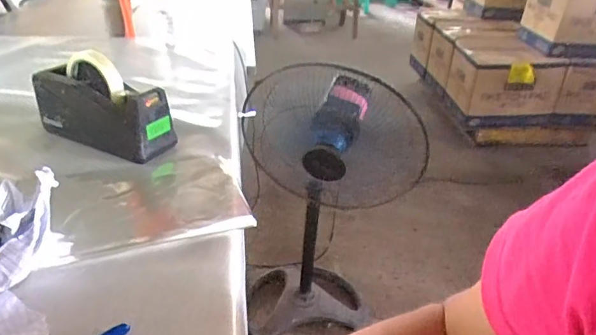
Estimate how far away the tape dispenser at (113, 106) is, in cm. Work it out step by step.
Edges: (31, 82), (176, 135)
Actual size ≈ 22.1 cm
Size in the image = √((176 - 31)² + (135 - 82)²) = 154 px
Focal length ≈ 470 px
Depth = focal length · actual size / size in the image = 470 · 22.1 / 154 = 67.4 cm
